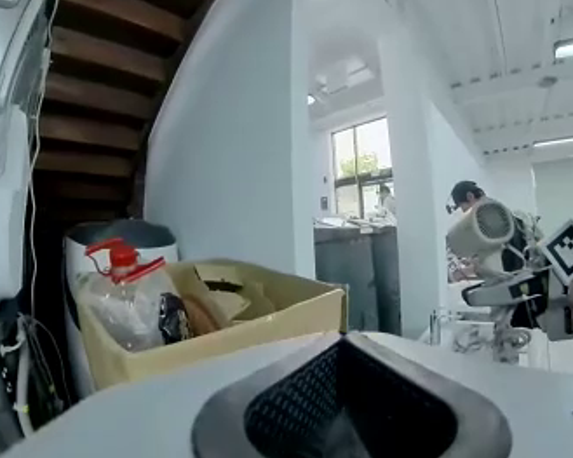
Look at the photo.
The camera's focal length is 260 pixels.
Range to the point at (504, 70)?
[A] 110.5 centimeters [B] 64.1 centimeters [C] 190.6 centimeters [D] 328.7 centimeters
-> [C]
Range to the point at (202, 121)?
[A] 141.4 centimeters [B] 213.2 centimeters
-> [A]
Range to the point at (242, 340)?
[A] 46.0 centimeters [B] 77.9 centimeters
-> [A]
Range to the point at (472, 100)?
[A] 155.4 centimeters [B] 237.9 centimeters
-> [B]
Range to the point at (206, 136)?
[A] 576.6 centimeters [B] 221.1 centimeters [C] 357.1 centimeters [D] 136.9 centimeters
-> [D]
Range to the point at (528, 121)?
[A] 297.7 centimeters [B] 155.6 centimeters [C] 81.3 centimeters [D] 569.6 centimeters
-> [A]
